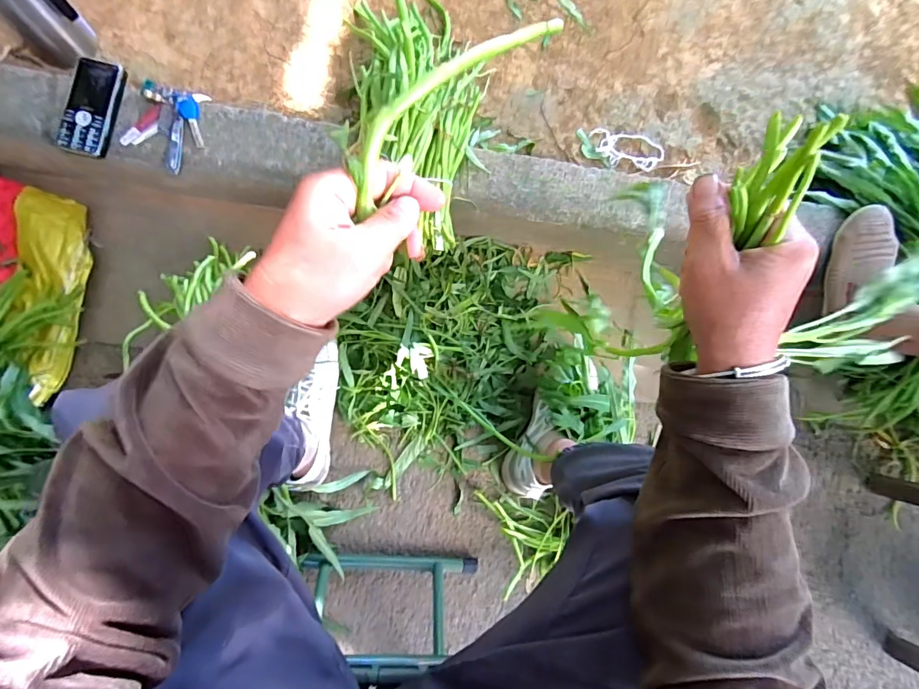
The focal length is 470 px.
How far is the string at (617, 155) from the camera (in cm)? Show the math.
Opposite edges: (589, 137), (665, 151)
Physical size ≈ 12.6 cm
Apparent size = √((665 − 589)² + (151 − 137)²) = 77 px
Depth = focal length × physical size ÷ apparent size = 470 × 12.6 ÷ 77 = 76.9 cm
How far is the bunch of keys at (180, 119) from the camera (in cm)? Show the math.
Opposite edges: (203, 93), (171, 173)
Physical size ≈ 11.3 cm
Apparent size = √((203 − 171)² + (173 − 93)²) = 86 px
Depth = focal length × physical size ÷ apparent size = 470 × 11.3 ÷ 86 = 61.8 cm
